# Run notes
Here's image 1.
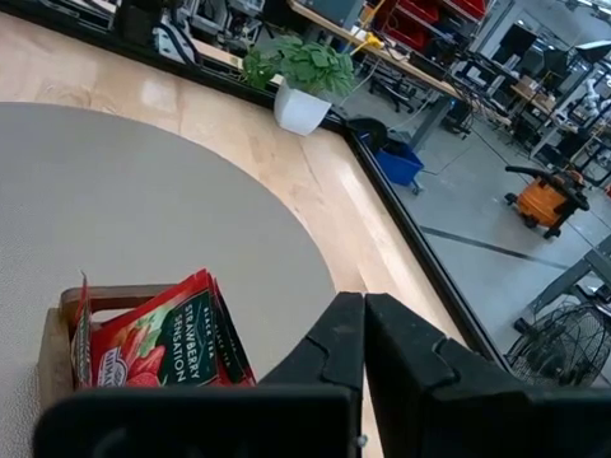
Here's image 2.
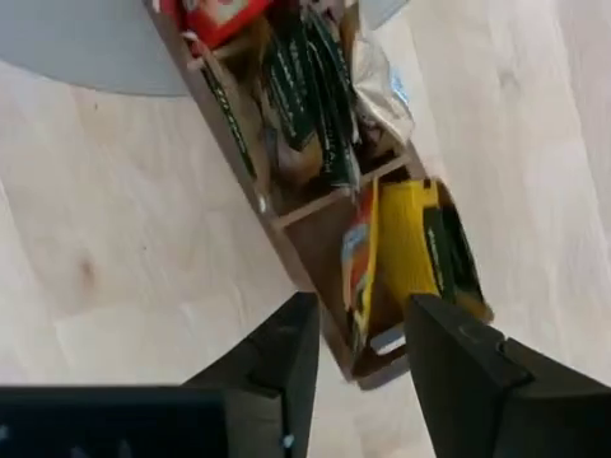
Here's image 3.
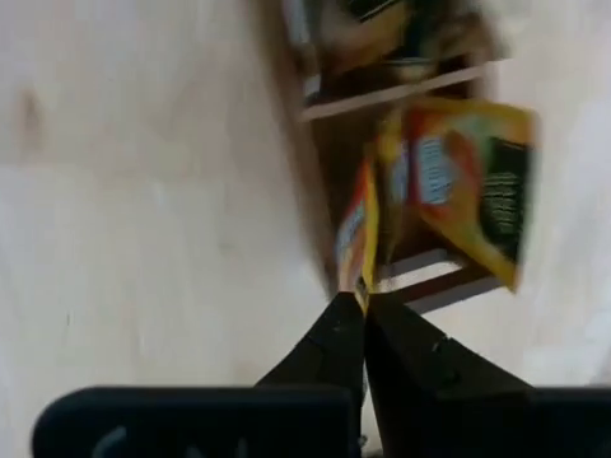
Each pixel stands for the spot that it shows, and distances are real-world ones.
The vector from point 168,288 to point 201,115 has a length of 86 mm.
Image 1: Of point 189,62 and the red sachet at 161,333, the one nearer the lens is the red sachet at 161,333.
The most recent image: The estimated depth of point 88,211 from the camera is 188 mm.
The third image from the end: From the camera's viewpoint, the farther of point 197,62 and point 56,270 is point 197,62.
